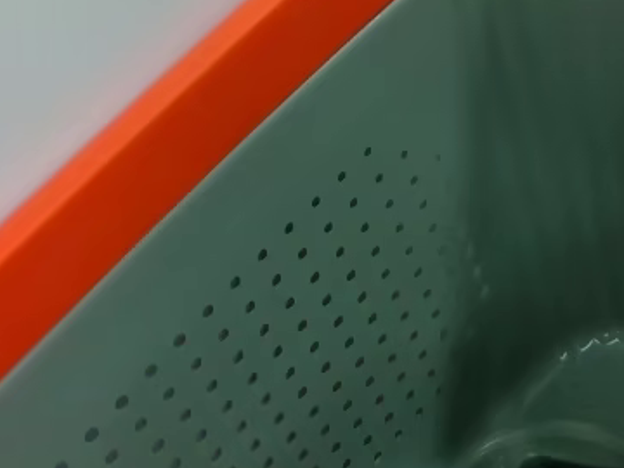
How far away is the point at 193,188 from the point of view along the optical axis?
0.241m

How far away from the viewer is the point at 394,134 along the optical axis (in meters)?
0.281

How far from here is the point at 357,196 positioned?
28.0 centimetres

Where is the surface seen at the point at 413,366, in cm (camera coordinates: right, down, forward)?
(3.2, 4.2, 33.0)

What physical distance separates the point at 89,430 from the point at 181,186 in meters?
0.061

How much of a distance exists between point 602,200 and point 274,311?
4.61 inches

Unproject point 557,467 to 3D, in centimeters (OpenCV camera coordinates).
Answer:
(7.3, 7.0, 31.4)

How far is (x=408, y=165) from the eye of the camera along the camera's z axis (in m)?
0.290

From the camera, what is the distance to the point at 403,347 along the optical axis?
0.322 m

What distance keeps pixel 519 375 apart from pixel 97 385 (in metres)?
0.181

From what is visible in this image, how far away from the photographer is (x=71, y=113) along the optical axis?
22.3cm

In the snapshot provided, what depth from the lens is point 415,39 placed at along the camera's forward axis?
0.272 m

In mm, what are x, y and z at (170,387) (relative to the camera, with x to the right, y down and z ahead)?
(-35, 38, 258)

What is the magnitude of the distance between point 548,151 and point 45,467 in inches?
6.73

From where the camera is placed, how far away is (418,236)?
30.6cm

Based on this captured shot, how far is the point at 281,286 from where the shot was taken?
0.273 meters

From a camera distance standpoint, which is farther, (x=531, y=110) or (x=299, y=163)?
(x=531, y=110)

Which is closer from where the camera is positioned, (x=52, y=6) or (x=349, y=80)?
(x=52, y=6)

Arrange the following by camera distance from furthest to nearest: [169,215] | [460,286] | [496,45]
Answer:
[460,286], [496,45], [169,215]

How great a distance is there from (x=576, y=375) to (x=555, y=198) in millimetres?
76

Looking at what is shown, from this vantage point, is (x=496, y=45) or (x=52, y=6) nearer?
(x=52, y=6)

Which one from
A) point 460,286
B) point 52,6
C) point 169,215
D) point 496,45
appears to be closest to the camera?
point 52,6

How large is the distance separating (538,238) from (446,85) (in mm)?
76
